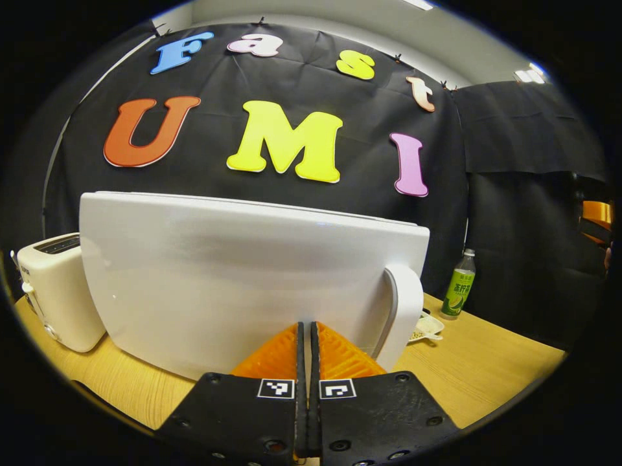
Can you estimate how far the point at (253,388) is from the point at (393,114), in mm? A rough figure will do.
955 mm
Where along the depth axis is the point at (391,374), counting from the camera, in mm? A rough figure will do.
66 mm
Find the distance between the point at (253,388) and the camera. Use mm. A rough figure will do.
59 mm
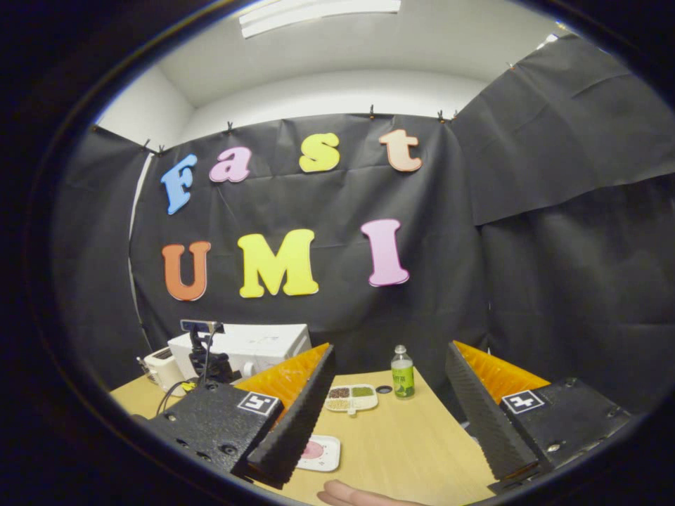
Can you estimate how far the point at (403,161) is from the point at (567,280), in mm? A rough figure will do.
954 mm
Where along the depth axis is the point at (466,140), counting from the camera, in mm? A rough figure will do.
916 mm
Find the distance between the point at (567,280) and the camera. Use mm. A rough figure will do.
438 mm
